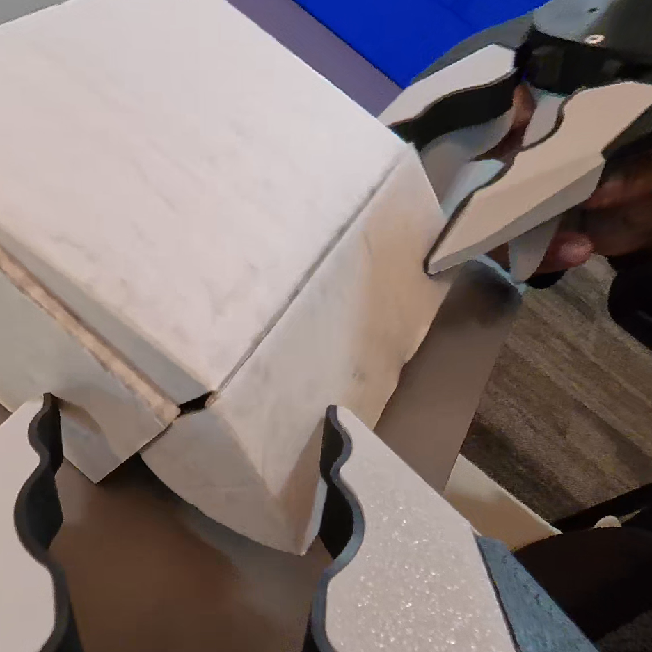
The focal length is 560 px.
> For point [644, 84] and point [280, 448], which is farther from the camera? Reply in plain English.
Point [644, 84] is deeper.
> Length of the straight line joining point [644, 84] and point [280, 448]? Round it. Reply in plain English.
Best guess: 0.20 m.
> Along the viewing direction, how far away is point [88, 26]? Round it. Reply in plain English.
About 0.17 m from the camera.
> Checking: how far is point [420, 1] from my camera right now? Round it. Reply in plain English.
I'd say 0.43 m.
